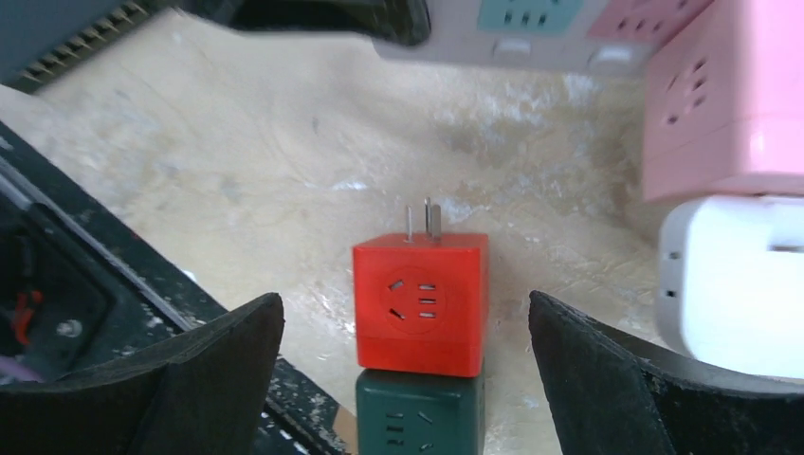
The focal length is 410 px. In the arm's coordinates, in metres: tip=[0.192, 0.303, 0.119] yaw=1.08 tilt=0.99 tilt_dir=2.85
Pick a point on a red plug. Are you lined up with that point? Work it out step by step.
Red plug: pixel (420, 270)
Spot straight below the gripper: (429, 303)
Error right in the picture ~ -0.002 m
Error up in the picture ~ 0.015 m
Picture right, in the arm's axes = (cos(yaw), sin(yaw)) = (cos(1.08), sin(1.08)) = (0.471, 0.882)
Picture up, in the arm's axes = (-sin(yaw), cos(yaw)) = (-0.882, 0.471)
Move = error right * picture right + error up * picture up = -0.002 * (0.471, 0.882) + 0.015 * (-0.882, 0.471) = (-0.014, 0.005) m
Goal = tip + move = (0.192, 0.303) + (-0.014, 0.005) = (0.178, 0.308) m
Distance to move = sqrt((-0.014)**2 + 0.005**2) = 0.015 m
Lined up (within 0.02 m)? 0.015 < 0.02, so yes
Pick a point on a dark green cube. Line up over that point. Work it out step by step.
Dark green cube: pixel (420, 409)
Spot straight below the gripper: (429, 303)
Error right in the picture ~ -0.005 m
Error up in the picture ~ -0.046 m
Picture right, in the arm's axes = (cos(yaw), sin(yaw)) = (cos(1.08), sin(1.08)) = (0.471, 0.882)
Picture up, in the arm's axes = (-sin(yaw), cos(yaw)) = (-0.882, 0.471)
Move = error right * picture right + error up * picture up = -0.005 * (0.471, 0.882) + (-0.046) * (-0.882, 0.471) = (0.038, -0.026) m
Goal = tip + move = (0.192, 0.303) + (0.038, -0.026) = (0.230, 0.277) m
Distance to move = sqrt(0.038**2 + (-0.026)**2) = 0.046 m
Lined up before the move (within 0.02 m)? 0.046 >= 0.02, so no
